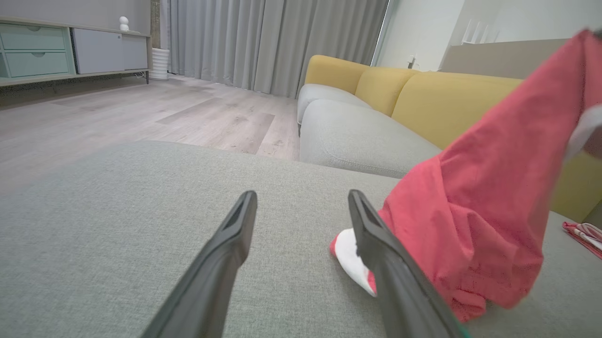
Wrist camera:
[request] is pixel 416,49 nearer to camera compared to pixel 122,77
Return a boolean.
[reply] True
[request] is pixel 398,63 nearer to camera compared to pixel 325,251
Return a boolean.
[reply] False
[request] is pixel 222,236 nearer to camera compared to pixel 277,180
Return a boolean.
[reply] True
[request] From this vantage point, how far off is pixel 50,319 (cm)? Number only.
[reply] 14.6
[request] How far off is pixel 416,49 from pixel 122,77 (cm)? Number only.
[reply] 314.2
[request] what is distance between pixel 398,63 and pixel 222,236
In cm, please. Number only.
[reply] 285.6
